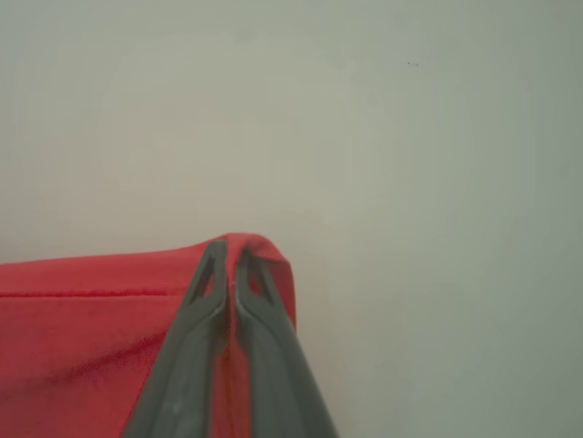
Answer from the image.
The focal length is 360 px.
Relative to the camera, the spot at pixel (x=555, y=77) sits at a depth of 21.1cm.
From where the picture was taken, the spot at pixel (x=386, y=61) is about 20.9cm away.
Looking through the camera, the spot at pixel (x=529, y=60) is about 21.0cm away.
From the viewpoint of this photo, the spot at pixel (x=505, y=120) is 21.2cm away.
The range from the camera to the spot at pixel (x=555, y=62) is 21.0cm.
